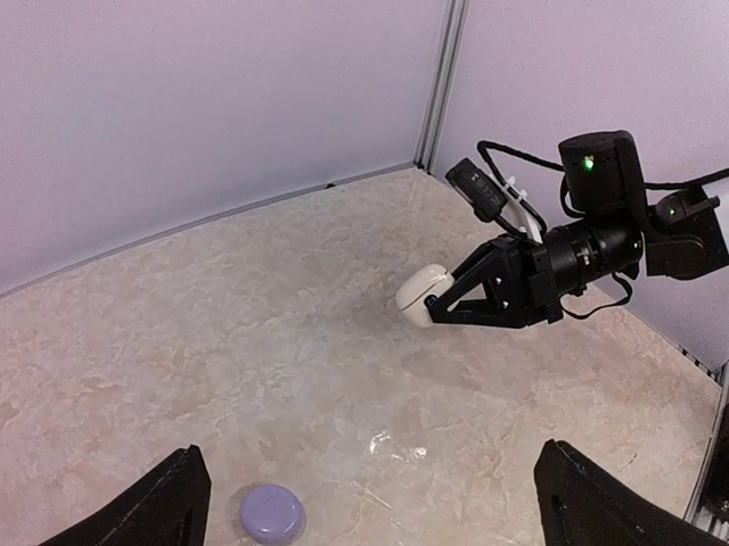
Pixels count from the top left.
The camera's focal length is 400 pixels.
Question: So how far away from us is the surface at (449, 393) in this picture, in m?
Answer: ~0.393 metres

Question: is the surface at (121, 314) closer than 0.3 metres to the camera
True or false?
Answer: False

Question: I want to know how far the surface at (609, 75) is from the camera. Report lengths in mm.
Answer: ~506 millimetres

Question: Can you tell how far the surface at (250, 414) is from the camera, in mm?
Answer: ~343 millimetres

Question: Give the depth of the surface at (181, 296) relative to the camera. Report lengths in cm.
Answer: ~44.2 centimetres

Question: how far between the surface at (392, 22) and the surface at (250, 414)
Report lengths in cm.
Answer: ~63.7 centimetres

